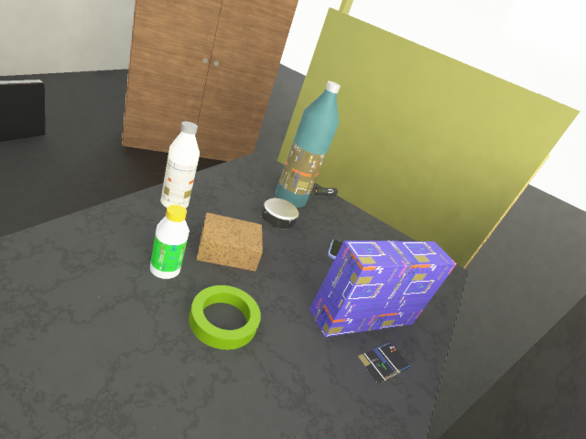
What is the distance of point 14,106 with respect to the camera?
6.006 ft

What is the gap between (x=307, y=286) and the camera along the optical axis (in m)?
0.75

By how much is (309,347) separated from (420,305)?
238 millimetres

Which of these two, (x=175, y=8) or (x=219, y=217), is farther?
(x=175, y=8)

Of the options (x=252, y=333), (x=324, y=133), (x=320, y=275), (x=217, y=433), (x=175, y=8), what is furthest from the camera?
(x=175, y=8)

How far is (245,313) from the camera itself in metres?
0.63

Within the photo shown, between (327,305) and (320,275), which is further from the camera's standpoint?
(320,275)

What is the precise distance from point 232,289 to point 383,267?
0.25 m

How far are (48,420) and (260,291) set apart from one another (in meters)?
0.36

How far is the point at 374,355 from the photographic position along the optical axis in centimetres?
65.8

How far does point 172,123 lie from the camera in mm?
2212

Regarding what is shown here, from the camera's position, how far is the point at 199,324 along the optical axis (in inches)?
22.20

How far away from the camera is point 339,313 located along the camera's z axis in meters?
0.62

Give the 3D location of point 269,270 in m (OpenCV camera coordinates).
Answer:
(-0.046, 0.100, 0.752)

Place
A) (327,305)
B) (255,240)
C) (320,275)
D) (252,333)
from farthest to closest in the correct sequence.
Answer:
(320,275) → (255,240) → (327,305) → (252,333)

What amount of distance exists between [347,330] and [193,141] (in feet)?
1.51

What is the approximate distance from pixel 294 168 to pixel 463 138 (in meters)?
0.50

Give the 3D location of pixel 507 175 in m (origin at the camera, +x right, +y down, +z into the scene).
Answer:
(0.587, -0.121, 1.045)

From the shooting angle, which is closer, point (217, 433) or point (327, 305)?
point (217, 433)

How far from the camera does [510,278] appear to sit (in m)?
2.43

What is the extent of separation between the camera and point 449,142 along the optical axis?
3.574ft

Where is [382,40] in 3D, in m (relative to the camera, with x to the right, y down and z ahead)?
(0.253, -0.508, 1.086)

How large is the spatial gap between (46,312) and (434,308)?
0.71m
